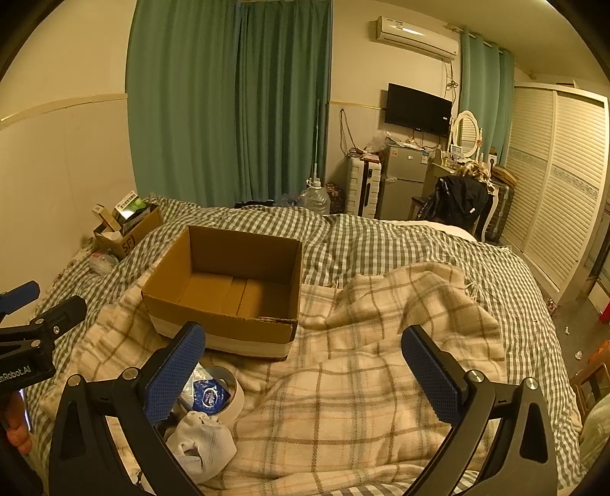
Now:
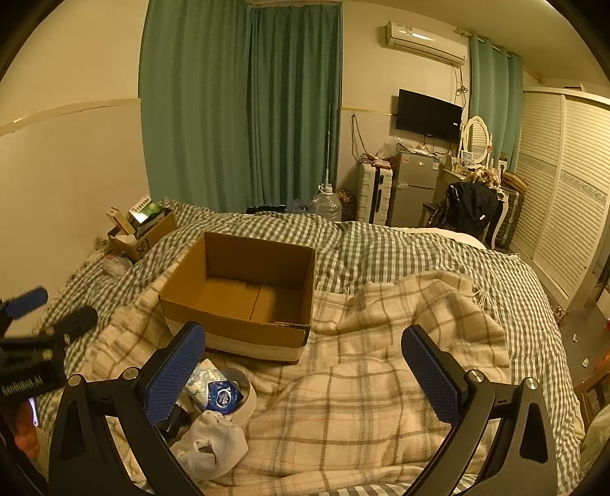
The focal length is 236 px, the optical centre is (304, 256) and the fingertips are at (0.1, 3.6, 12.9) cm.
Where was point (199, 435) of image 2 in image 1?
[184, 437]
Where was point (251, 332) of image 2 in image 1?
[237, 328]
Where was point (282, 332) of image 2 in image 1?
[268, 327]
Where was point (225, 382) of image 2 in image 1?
[211, 381]
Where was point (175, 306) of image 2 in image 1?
[159, 302]
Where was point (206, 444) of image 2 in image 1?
[191, 446]
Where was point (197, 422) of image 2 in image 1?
[181, 424]
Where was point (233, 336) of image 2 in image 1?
[219, 332]
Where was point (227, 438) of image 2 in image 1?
[213, 440]
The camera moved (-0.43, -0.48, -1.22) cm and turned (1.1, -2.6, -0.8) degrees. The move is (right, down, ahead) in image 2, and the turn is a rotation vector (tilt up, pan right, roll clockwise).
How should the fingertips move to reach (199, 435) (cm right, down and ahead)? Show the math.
Same point in image 1: (184, 437)
Lens distortion: too large to triangulate
Depth by eye ≈ 15.5 cm
Right of the camera ≈ -9.7 cm
Down from the camera ≈ 16.7 cm
From the fingertips = (right, down, depth) − fingertips = (-9.7, 16.7, 15.5) − (0.1, 3.6, 12.9) = (-9.8, 13.1, 2.6) cm
If I closed now, would that point be between the fingertips? no
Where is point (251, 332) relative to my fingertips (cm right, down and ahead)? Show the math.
Same point in image 1: (237, 328)
Lens distortion: small
With the camera's turn undone = (237, 328) rotated by (-1.1, 2.6, 0.8) degrees = (247, 331)
Parallax in x = 247 − 251 = -4 px, too small to triangulate
Depth by eye ≈ 29.2 cm
Right of the camera ≈ -7.0 cm
Down from the camera ≈ 10.0 cm
From the fingertips = (right, down, depth) − fingertips = (-7.0, 10.0, 29.2) − (0.1, 3.6, 12.9) = (-7.1, 6.4, 16.3) cm
If I closed now, would that point be between the fingertips? no
